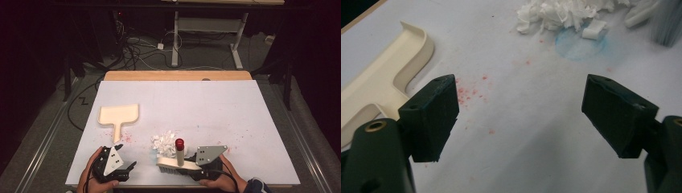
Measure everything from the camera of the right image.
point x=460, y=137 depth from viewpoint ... 15.1 cm
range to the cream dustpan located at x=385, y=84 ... 21.5 cm
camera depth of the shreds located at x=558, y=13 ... 18.5 cm
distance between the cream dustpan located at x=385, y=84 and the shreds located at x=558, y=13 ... 22.2 cm
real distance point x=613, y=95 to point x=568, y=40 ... 10.8 cm
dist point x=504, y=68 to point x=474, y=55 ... 4.5 cm
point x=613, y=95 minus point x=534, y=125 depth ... -6.0 cm
